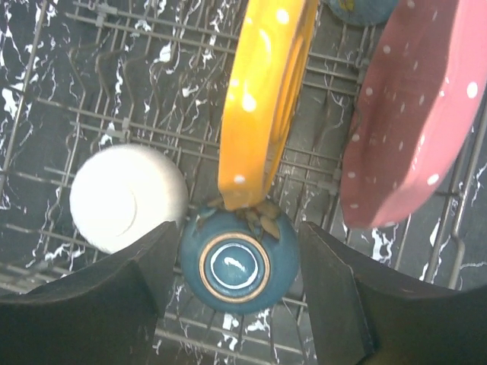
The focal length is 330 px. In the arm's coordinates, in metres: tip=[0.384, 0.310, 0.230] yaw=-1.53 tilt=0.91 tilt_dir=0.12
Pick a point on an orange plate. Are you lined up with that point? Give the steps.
Orange plate: at (277, 32)
Going straight down, the gripper lands at: (255, 213)
Gap right in the image ~ 0.020 m
Gap up in the image ~ 0.096 m
Image right, in the arm's axes = (cos(yaw), sin(yaw)) = (cos(-1.53), sin(-1.53)) = (0.041, -0.999)
Image up, in the arm's axes = (-sin(yaw), cos(yaw)) = (0.999, 0.041)
Move = gap right * image right + gap up * image up = 0.020 * (0.041, -0.999) + 0.096 * (0.999, 0.041) = (0.097, -0.016) m
Target = tip + move = (0.384, 0.310) + (0.097, -0.016) = (0.481, 0.294) m
Distance to move = sqrt(0.097**2 + (-0.016)**2) = 0.098 m
Lined up (within 0.02 m)? 0.098 >= 0.02, so no
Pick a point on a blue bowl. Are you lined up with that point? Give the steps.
Blue bowl: at (239, 264)
Going straight down, the gripper lands at: (255, 213)
Gap right in the image ~ -0.014 m
Gap up in the image ~ -0.042 m
Image right, in the arm's axes = (cos(yaw), sin(yaw)) = (cos(-1.53), sin(-1.53)) = (0.041, -0.999)
Image up, in the arm's axes = (-sin(yaw), cos(yaw)) = (0.999, 0.041)
Move = gap right * image right + gap up * image up = -0.014 * (0.041, -0.999) + (-0.042) * (0.999, 0.041) = (-0.043, 0.012) m
Target = tip + move = (0.384, 0.310) + (-0.043, 0.012) = (0.341, 0.322) m
Distance to move = sqrt((-0.043)**2 + 0.012**2) = 0.045 m
Lined up (within 0.02 m)? 0.045 >= 0.02, so no
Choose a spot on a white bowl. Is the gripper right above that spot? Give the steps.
White bowl: at (129, 195)
Going straight down, the gripper lands at: (255, 213)
Gap right in the image ~ -0.109 m
Gap up in the image ~ 0.016 m
Image right, in the arm's axes = (cos(yaw), sin(yaw)) = (cos(-1.53), sin(-1.53)) = (0.041, -0.999)
Image up, in the arm's axes = (-sin(yaw), cos(yaw)) = (0.999, 0.041)
Move = gap right * image right + gap up * image up = -0.109 * (0.041, -0.999) + 0.016 * (0.999, 0.041) = (0.012, 0.110) m
Target = tip + move = (0.384, 0.310) + (0.012, 0.110) = (0.396, 0.420) m
Distance to move = sqrt(0.012**2 + 0.110**2) = 0.111 m
Lined up (within 0.02 m)? 0.111 >= 0.02, so no
